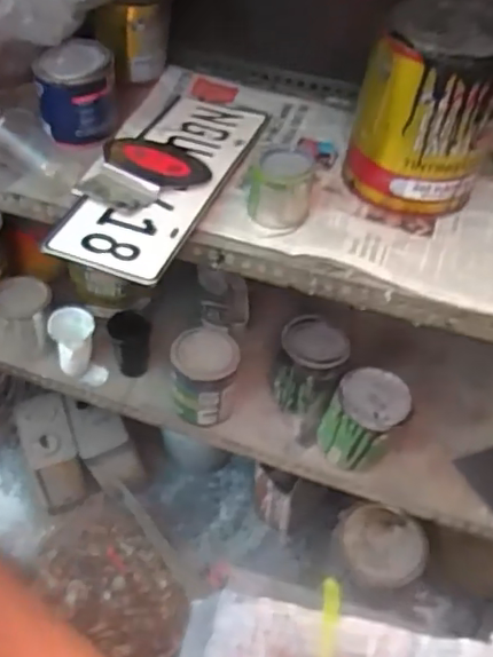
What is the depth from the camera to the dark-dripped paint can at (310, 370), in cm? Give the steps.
Edges: (305, 314), (305, 414)
Physical size across the view: about 16.2 cm
Size in pixels = 414 - 314 = 100 px
Focal length: about 670 px
Distance from the camera = focal length * physical size / size in pixels = 670 * 16.2 / 100 = 108.5 cm
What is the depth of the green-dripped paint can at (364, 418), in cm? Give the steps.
Edges: (393, 372), (328, 462)
Physical size across the view: about 16.7 cm
Size in pixels = sqrt((393 - 328)^2 + (462 - 372)^2) = 111 px
Distance from the camera = focal length * physical size / size in pixels = 670 * 16.7 / 111 = 100.8 cm
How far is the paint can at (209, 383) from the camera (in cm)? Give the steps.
Edges: (203, 326), (203, 427)
Physical size across the view: about 16.0 cm
Size in pixels = 427 - 326 = 101 px
Distance from the camera = focal length * physical size / size in pixels = 670 * 16.0 / 101 = 106.1 cm
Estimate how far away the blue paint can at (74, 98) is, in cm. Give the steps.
Edges: (74, 38), (74, 145)
Physical size across the view: about 14.2 cm
Size in pixels = 145 - 38 = 107 px
Distance from the camera = focal length * physical size / size in pixels = 670 * 14.2 / 107 = 88.9 cm
